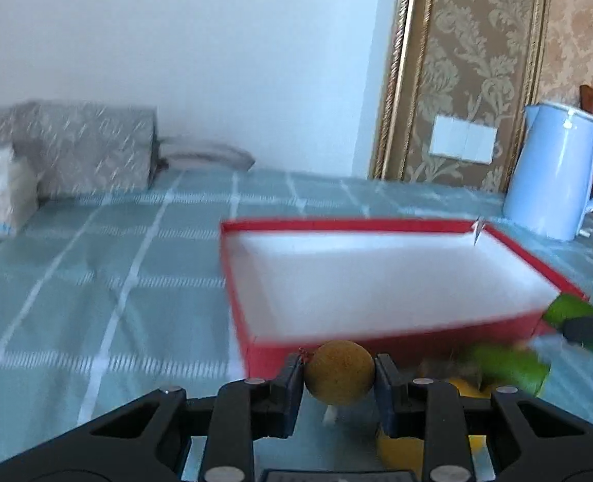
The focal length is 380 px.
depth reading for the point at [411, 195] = 65.5cm
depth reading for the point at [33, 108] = 42.8cm
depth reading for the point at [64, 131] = 44.9cm
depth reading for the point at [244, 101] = 78.0cm
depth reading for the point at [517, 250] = 38.6cm
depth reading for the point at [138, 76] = 71.3cm
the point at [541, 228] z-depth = 56.1cm
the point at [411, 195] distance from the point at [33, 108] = 63.0cm
